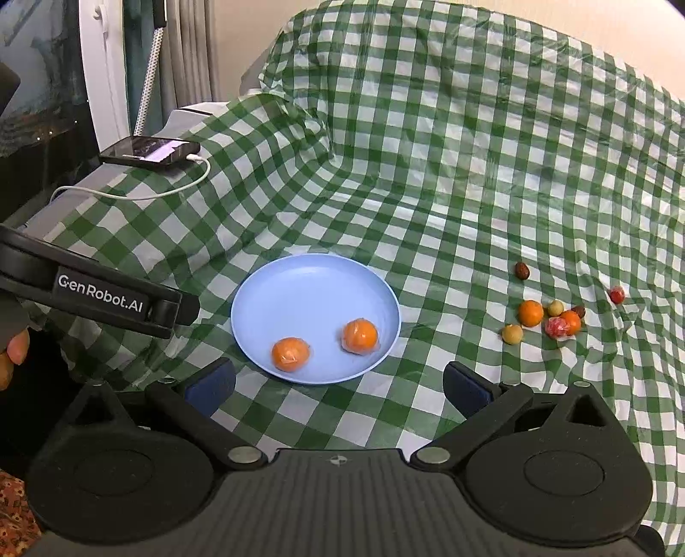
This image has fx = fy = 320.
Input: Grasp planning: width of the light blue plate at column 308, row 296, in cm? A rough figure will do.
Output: about 20 centimetres
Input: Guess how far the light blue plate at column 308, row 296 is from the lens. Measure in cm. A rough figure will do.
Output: about 42 centimetres
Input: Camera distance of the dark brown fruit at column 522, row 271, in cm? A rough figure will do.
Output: about 46 centimetres
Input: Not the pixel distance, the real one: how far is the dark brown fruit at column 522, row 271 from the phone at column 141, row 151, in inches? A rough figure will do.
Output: about 24 inches
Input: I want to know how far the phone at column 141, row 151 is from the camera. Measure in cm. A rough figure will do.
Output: about 36 centimetres
